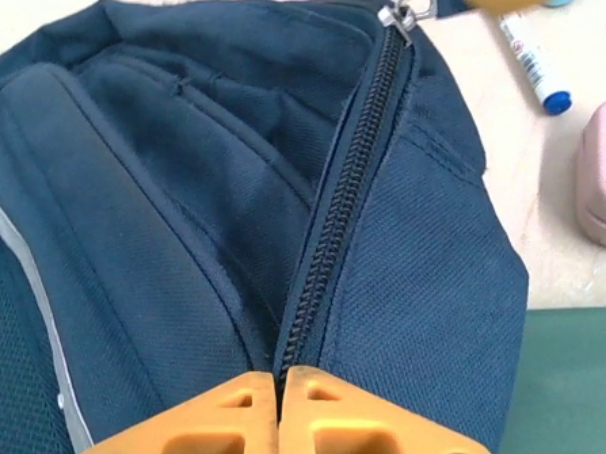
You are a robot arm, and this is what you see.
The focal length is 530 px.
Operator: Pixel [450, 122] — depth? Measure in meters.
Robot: 0.152 m.
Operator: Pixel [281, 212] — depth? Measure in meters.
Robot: 0.166 m.
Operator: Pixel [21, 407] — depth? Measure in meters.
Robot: 0.168 m.
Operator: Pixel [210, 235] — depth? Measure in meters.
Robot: 0.175 m.
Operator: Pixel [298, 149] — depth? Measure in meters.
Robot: 0.185 m.
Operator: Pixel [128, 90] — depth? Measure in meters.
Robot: 0.215 m.
